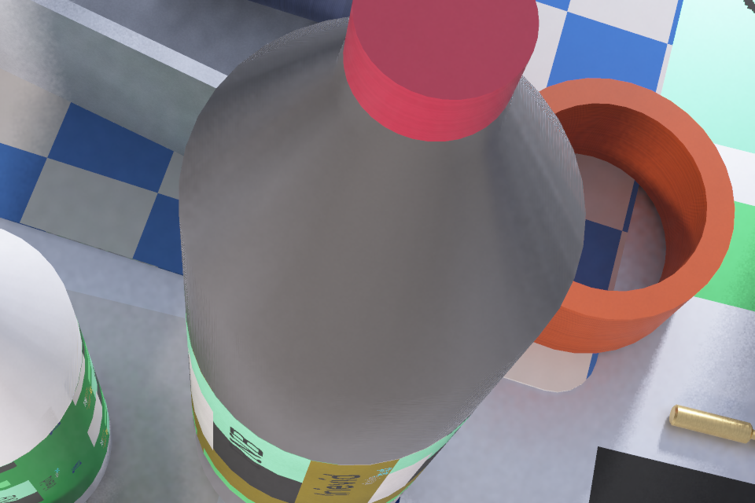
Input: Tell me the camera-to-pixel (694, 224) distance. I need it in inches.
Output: 20.0 in
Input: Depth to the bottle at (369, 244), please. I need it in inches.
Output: 9.4 in
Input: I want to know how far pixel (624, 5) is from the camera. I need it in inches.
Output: 22.7 in
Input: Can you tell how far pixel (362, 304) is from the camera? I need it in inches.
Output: 9.8 in
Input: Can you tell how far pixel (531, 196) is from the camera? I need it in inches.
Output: 9.8 in
